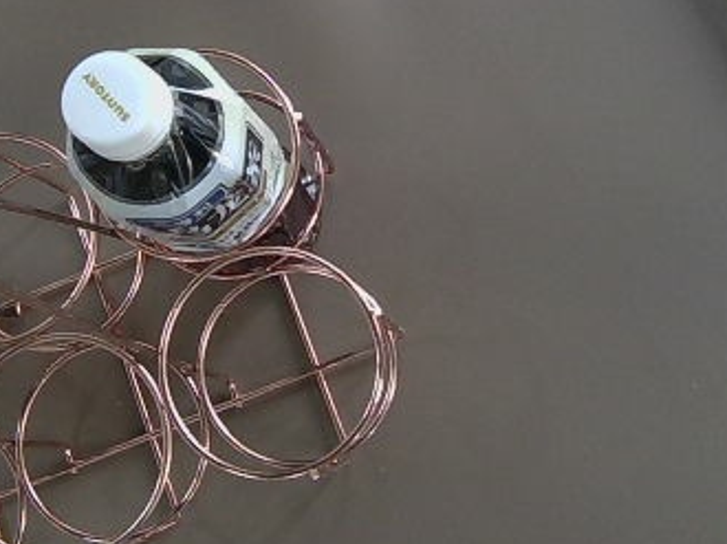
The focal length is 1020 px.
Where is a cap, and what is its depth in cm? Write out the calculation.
Position in the image: (120, 104)
Opposite edges: (72, 70), (162, 141)
Apparent size = √((162 - 72)² + (141 - 70)²) = 115 px
True size ≈ 3.3 cm
Depth = focal length × true size / apparent size = 1020 × 3.3 / 115 = 29.3 cm
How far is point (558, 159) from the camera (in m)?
0.498
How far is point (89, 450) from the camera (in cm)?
50.2
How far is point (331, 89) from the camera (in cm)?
52.0
